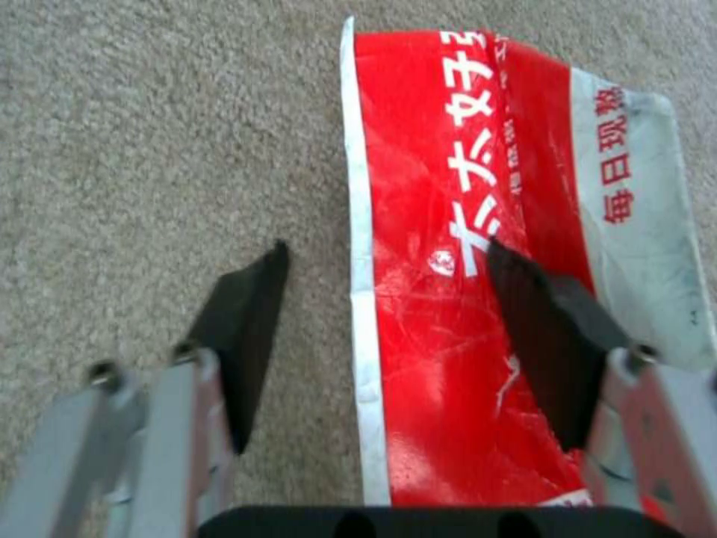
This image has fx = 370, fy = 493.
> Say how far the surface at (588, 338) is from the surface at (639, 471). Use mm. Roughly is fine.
21 mm
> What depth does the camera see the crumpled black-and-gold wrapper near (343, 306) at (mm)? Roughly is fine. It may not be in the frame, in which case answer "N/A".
N/A
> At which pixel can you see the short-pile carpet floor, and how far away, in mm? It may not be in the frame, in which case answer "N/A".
(149, 134), 121 mm
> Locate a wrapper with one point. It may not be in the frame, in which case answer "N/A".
(478, 223)
